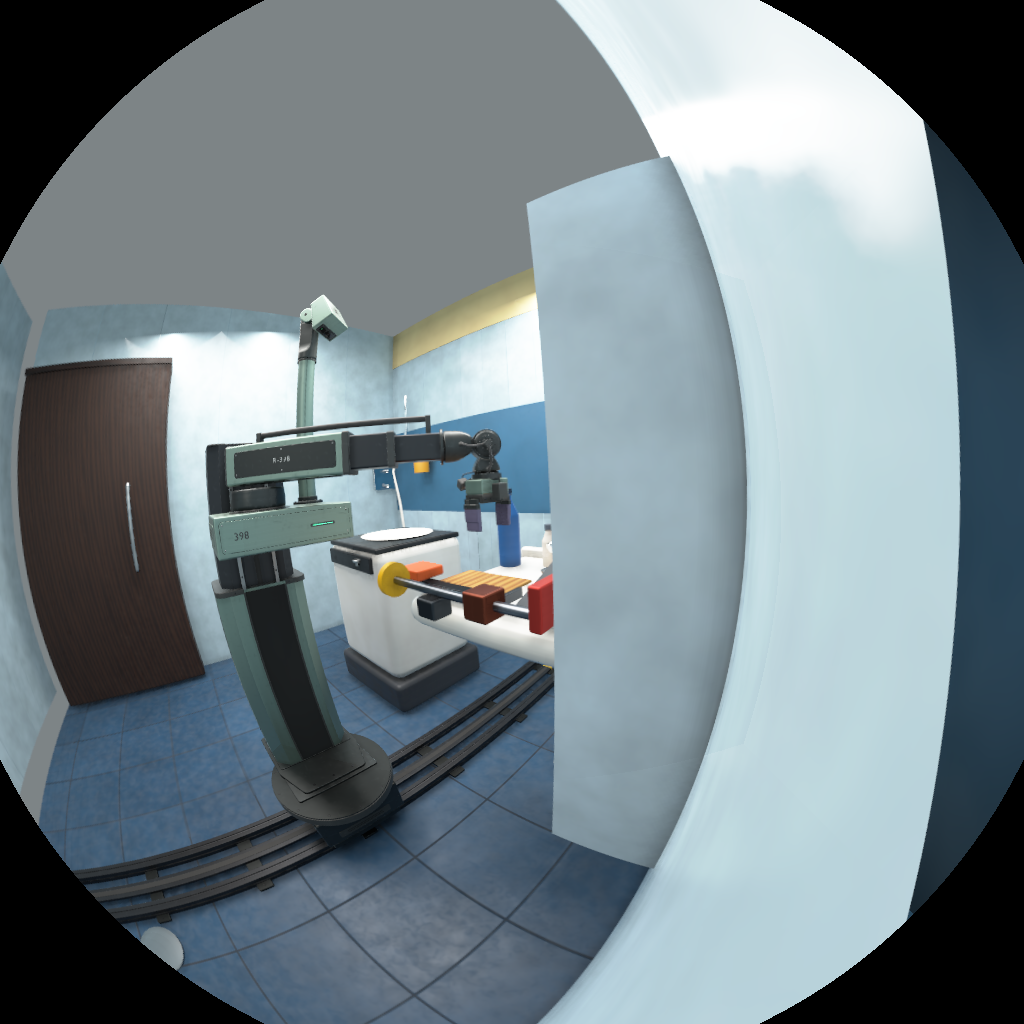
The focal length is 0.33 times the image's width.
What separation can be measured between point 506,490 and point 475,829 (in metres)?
1.12

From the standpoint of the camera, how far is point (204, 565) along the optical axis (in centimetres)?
166.8

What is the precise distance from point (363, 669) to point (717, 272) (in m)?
2.04

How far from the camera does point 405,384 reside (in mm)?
2839

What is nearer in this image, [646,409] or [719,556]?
[719,556]

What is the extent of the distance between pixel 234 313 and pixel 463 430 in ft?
6.89

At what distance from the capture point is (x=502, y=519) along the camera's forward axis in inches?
33.09

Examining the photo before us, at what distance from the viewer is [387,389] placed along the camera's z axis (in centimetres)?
291.2

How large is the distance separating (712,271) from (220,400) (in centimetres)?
275.6

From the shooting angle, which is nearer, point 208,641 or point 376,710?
point 376,710

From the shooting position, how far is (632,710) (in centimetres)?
27.8

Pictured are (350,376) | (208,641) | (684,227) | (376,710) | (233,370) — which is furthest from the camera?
(350,376)

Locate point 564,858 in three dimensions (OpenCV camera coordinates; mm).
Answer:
(161, 1065, 658)

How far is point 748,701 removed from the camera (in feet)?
0.23

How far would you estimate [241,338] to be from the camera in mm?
1758

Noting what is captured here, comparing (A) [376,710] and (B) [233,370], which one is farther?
(B) [233,370]

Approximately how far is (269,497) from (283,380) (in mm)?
2145

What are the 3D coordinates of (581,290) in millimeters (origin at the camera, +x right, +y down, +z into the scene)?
(63, -201, 262)

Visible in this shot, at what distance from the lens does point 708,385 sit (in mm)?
215

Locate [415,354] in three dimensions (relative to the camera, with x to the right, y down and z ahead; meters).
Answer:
(-0.849, -1.386, 2.718)

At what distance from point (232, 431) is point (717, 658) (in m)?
2.77

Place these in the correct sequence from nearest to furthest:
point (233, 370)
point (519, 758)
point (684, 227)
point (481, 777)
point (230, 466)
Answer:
point (684, 227)
point (230, 466)
point (481, 777)
point (519, 758)
point (233, 370)

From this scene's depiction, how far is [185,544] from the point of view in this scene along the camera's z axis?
5.102 ft
